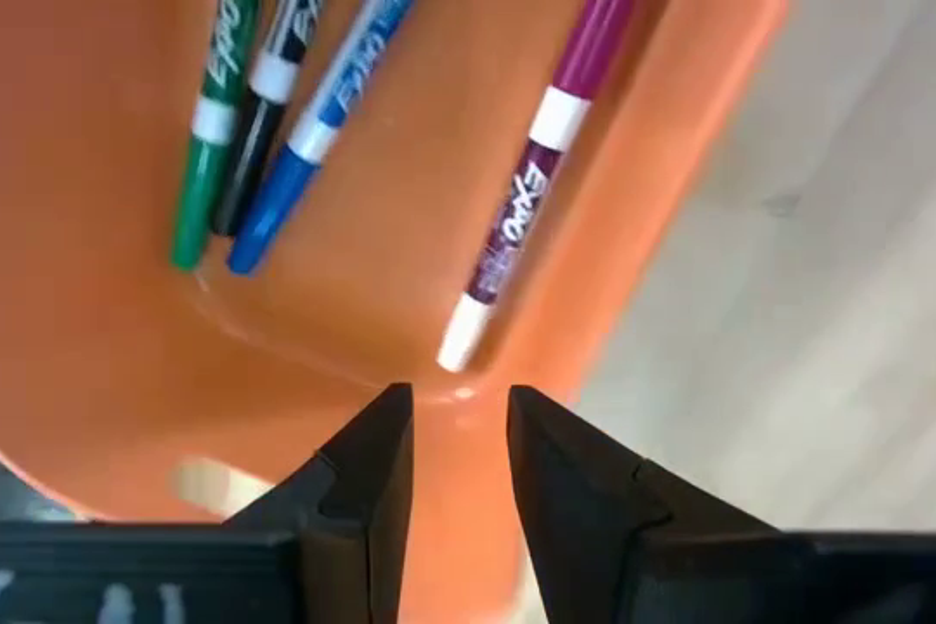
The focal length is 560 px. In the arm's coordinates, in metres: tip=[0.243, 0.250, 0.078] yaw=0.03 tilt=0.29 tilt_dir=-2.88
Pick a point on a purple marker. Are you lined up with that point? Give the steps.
Purple marker: at (527, 191)
Going straight down, the gripper lands at: (517, 289)
Offset right in the image ≈ 0.002 m
Offset up in the image ≈ 0.032 m
Image right, in the arm's axes = (cos(yaw), sin(yaw)) = (cos(0.03), sin(0.03)) = (1.000, 0.030)
Image up, in the arm's axes = (-sin(yaw), cos(yaw)) = (-0.030, 1.000)
Move = offset right × image right + offset up × image up = 0.002 × (1.000, 0.030) + 0.032 × (-0.030, 1.000) = (0.001, 0.032) m
New position = tip + move = (0.243, 0.250) + (0.001, 0.032) = (0.244, 0.282) m
Length of the move = √(0.001² + 0.032²) = 0.032 m
Lined up (within 0.02 m)? 0.032 ≥ 0.02, so no
